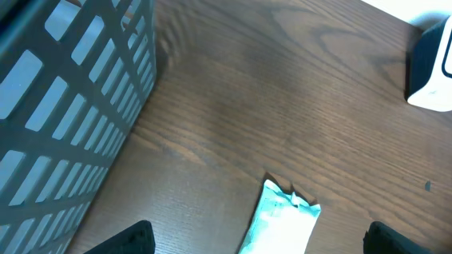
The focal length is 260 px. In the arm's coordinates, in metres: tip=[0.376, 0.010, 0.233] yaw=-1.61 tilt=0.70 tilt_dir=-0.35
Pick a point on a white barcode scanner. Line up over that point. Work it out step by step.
White barcode scanner: at (451, 50)
Going straight down, the gripper lands at: (208, 209)
Gap right in the picture ≈ 0.327 m
Gap up in the picture ≈ 0.222 m
Picture right, in the arm's axes = (cos(yaw), sin(yaw)) = (cos(-1.61), sin(-1.61)) = (-0.039, -0.999)
Picture up, in the arm's axes = (-sin(yaw), cos(yaw)) = (0.999, -0.039)
Move = gap right × picture right + gap up × picture up = 0.327 × (-0.039, -0.999) + 0.222 × (0.999, -0.039) = (0.209, -0.335) m
New position = tip + move = (0.376, 0.010) + (0.209, -0.335) = (0.585, -0.325) m
Length of the move = √(0.209² + (-0.335)²) = 0.395 m
Lined up to begin with (within 0.02 m)? 0.395 ≥ 0.02, so no
